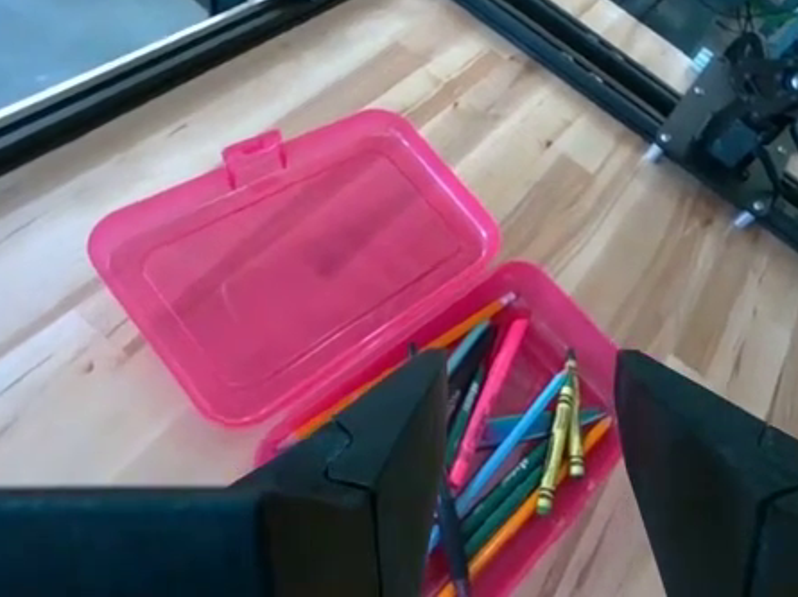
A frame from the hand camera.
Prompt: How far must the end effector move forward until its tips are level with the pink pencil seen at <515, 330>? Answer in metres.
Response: 0.263

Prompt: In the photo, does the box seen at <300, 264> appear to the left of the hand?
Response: yes

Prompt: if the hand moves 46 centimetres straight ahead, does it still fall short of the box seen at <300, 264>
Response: no

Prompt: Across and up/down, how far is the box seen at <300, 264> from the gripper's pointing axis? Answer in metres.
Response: left 0.133 / down 0.065

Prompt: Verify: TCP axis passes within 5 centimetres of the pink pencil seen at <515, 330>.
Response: no

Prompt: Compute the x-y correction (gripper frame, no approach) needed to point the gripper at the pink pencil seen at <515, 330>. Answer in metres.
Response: right 0.009 / down 0.113

